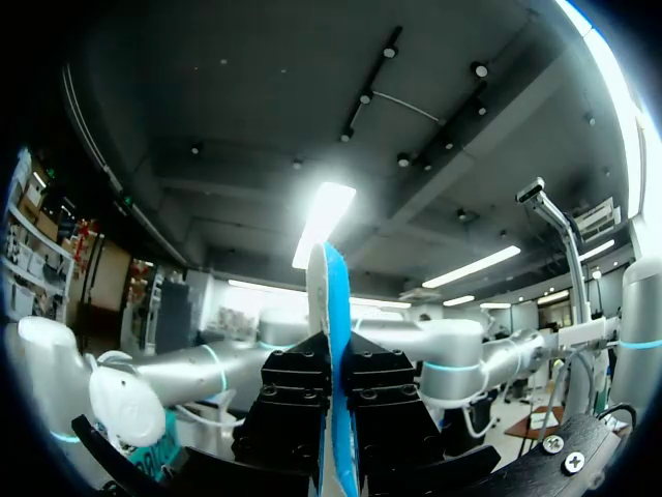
The spot at column 476, row 292 and the spot at column 197, row 173 differ in depth, and the closer of them is the spot at column 197, row 173.
Along the camera's viewing axis, the spot at column 220, row 109 is 1.57 m out.
Seen from the camera, of the spot at column 387, row 240 and the spot at column 243, row 152 the further one is the spot at column 387, row 240.
